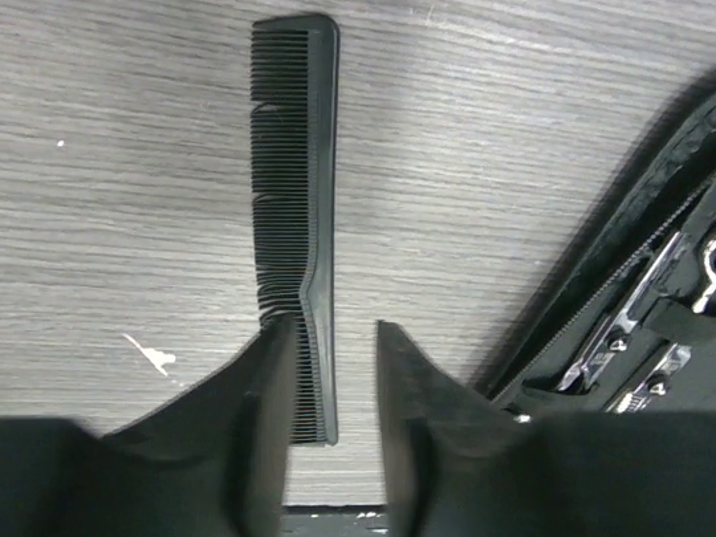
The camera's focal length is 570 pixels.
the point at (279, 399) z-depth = 11 cm
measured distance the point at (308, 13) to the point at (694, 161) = 12 cm
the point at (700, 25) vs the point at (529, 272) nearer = the point at (700, 25)
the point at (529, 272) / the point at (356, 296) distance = 6 cm
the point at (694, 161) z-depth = 17 cm
